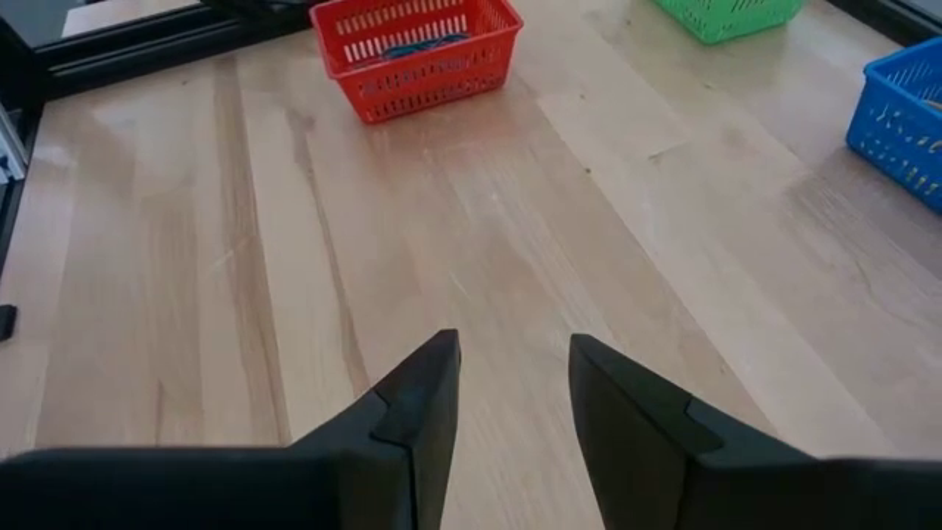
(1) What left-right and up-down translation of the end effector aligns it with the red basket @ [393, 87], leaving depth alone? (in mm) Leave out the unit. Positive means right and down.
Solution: -72, -56
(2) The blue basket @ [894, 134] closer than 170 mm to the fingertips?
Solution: No.
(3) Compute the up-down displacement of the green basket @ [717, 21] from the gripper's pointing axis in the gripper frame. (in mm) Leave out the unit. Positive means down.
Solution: -109
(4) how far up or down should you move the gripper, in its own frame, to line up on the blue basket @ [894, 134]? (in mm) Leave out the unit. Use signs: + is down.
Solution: -29
